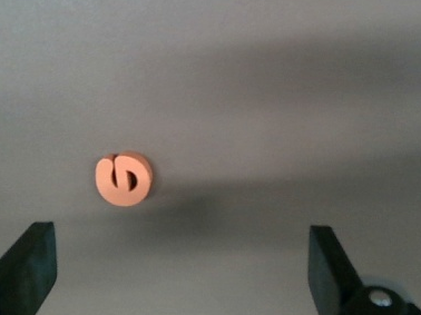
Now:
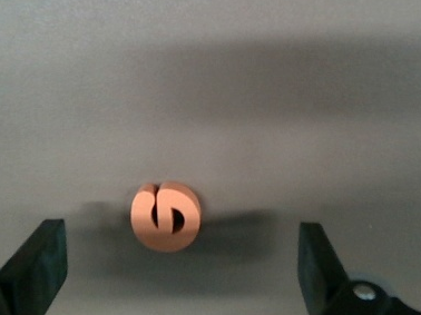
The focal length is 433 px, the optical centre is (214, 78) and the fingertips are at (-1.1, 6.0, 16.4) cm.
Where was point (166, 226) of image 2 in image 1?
[123, 185]
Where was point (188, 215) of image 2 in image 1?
[140, 176]
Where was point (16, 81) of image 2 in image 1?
[1, 79]
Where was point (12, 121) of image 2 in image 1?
[0, 111]
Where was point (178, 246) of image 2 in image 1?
[135, 201]
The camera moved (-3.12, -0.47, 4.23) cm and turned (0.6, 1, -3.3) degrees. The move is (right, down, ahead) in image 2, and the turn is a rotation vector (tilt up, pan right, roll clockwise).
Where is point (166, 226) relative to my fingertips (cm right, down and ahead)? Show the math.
In image 1: (123, 185)
Lens distortion: small
Corrected for the turn = (123, 185) rotated by (-0.6, -1, 3.3) degrees = (109, 185)
Disparity in x = 109 - 166 = -57 px
Pixels from centre = 109 - 214 = -105 px
Depth = (focal length * move right - pixels from centre * move ahead) / disparity = (433 * (-3.12) - (-105) * 4.23) / (-57) = (-1350.96 - (-444.15)) / (-57) = -906.81 / (-57) = 15.9 cm
Right of the camera = (x - centre x) * depth / focal length = (166 - 214) * 15.9 / 433 = -1.8 cm
Down from the camera = (y - centre y) * depth / focal length = (226 - 78) * 15.9 / 433 = 5.4 cm
Offset = (right, down, depth) - fingertips = (-1.8, 5.4, 15.9) - (-1.1, 6.0, 16.4) = (-0.7, -0.6, -0.5) cm
Would closing now pinch that exact spot? yes
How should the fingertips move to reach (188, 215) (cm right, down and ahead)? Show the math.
In image 1: (140, 176)
Lens distortion: small
Corrected for the turn = (140, 176) rotated by (-0.6, -1, 3.3) degrees = (126, 176)
Disparity in x = 126 - 188 = -62 px
Pixels from centre = 126 - 214 = -88 px
Depth = (focal length * move right - pixels from centre * move ahead) / disparity = (433 * (-3.12) - (-88) * 4.23) / (-62) = (-1350.96 - (-372.24)) / (-62) = -978.72 / (-62) = 15.8 cm
Right of the camera = (x - centre x) * depth / focal length = (188 - 214) * 15.8 / 433 = -0.9 cm
Down from the camera = (y - centre y) * depth / focal length = (215 - 78) * 15.8 / 433 = 5.0 cm
Offset = (right, down, depth) - fingertips = (-0.9, 5.0, 15.8) - (-1.1, 6.0, 16.4) = (0.2, -1.0, -0.6) cm
Would closing now pinch that exact spot? maybe
